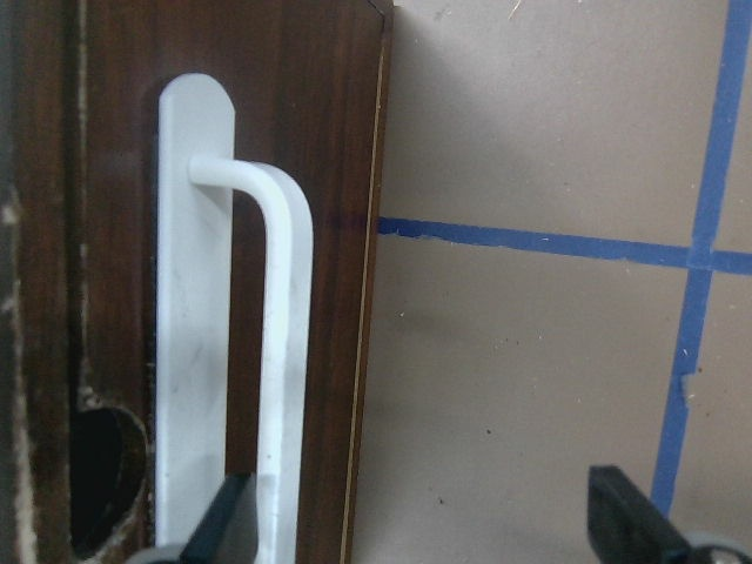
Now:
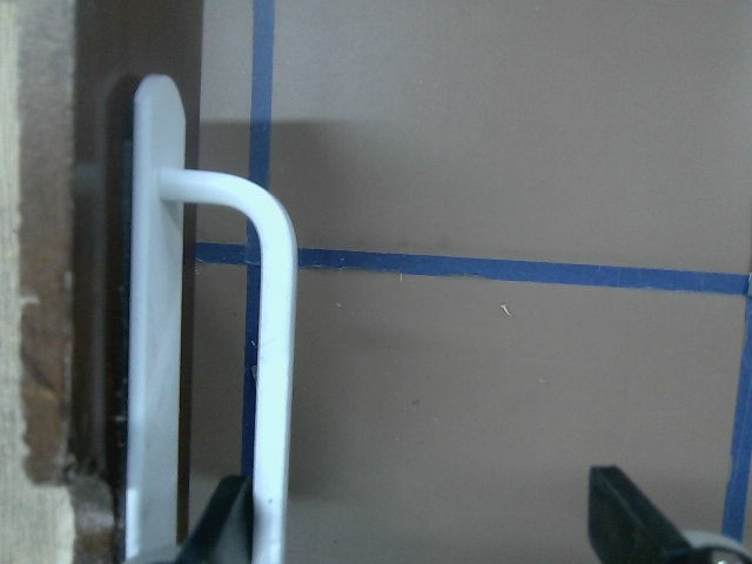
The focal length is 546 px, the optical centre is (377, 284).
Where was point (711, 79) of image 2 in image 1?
out of view
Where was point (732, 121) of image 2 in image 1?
out of view
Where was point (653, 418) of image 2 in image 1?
out of view
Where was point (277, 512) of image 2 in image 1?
moved
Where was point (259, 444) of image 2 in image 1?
moved
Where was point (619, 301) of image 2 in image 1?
out of view
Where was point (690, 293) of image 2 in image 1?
out of view
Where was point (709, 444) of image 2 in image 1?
out of view
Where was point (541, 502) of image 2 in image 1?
out of view
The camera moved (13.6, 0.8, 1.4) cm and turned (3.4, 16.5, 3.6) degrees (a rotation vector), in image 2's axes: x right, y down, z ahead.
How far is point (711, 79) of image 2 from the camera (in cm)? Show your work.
In image 1: out of view, so can't triangulate
Depth: about 24.4 cm
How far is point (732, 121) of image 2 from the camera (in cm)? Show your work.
In image 1: out of view, so can't triangulate
Depth: about 24.4 cm
